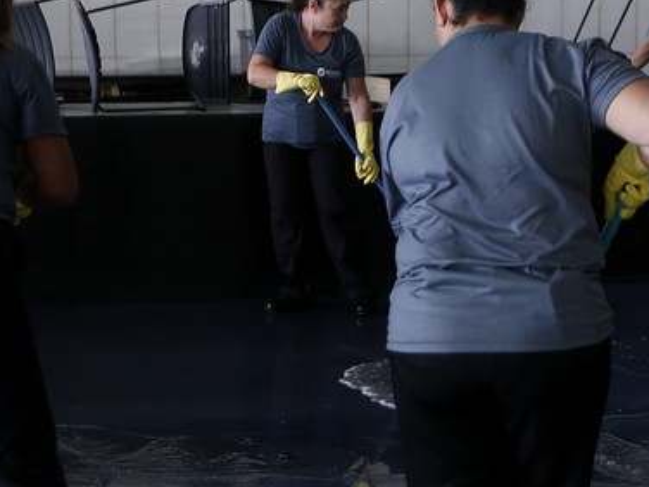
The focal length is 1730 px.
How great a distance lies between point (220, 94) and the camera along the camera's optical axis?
8908 millimetres

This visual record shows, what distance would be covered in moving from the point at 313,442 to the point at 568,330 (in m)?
2.76

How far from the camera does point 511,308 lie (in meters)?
3.12

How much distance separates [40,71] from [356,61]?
427cm

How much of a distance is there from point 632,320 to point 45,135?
4.50m

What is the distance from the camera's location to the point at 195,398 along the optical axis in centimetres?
646

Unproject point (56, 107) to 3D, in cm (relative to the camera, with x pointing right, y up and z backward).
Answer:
(-57, 29, -381)

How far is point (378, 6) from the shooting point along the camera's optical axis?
11258 mm

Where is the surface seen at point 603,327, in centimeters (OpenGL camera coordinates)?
(52, -16, -321)

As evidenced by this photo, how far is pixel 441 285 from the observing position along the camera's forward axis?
3182mm

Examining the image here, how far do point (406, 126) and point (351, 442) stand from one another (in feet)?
8.80

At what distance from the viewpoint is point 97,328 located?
7735mm

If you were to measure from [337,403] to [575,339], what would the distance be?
3240 mm

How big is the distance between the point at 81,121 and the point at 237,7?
310 cm

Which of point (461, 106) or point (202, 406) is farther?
point (202, 406)

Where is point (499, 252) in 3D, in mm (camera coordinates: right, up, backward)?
(319, -17, -3150)

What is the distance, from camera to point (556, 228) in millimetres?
3160

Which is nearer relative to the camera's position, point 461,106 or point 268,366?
point 461,106

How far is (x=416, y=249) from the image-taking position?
3.23 m

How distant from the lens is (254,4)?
9.03 meters
